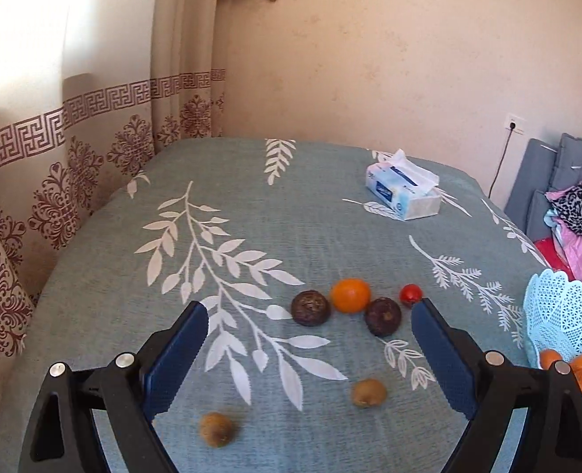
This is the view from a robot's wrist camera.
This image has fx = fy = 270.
Query: I want to know how far the red fruit at <411, 293> is from the camera. Give it in m. Just the number.
Result: 0.280
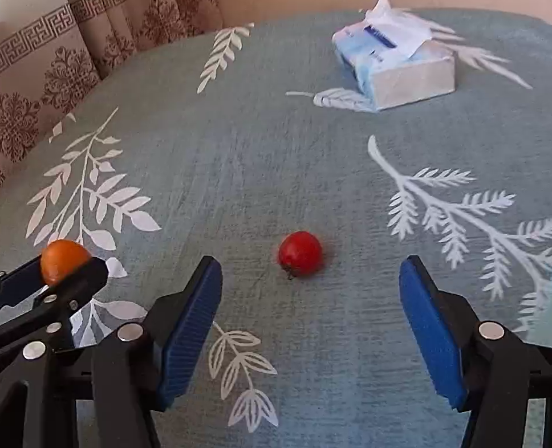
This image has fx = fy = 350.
Query: I want to know how far the small red tomato at <300, 252> is from the camera. Give it in m. Just the number.
Result: 0.209
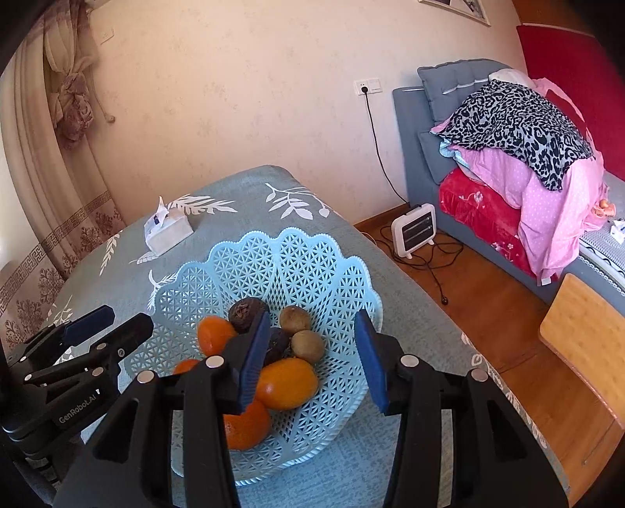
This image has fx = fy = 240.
Query: I want to know how far the fruit basket at <274, 266> is from the camera. Give it in m. Just the number.
Result: 0.231
